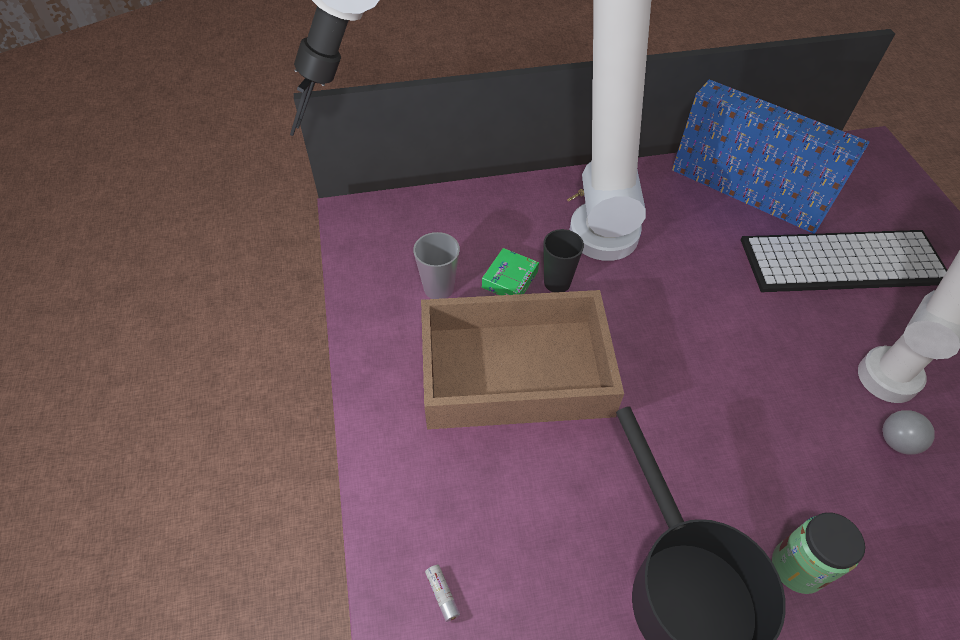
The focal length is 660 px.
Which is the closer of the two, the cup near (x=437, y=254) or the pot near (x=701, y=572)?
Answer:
the pot
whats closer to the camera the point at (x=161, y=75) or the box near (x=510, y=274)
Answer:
the box near (x=510, y=274)
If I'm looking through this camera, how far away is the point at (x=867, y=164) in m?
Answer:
1.42 m
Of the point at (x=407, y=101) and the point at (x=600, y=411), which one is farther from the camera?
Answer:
the point at (x=407, y=101)
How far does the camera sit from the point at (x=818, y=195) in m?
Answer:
1.24 m
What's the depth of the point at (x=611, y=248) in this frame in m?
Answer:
1.23 m
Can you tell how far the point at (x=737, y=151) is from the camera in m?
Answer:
1.28 m
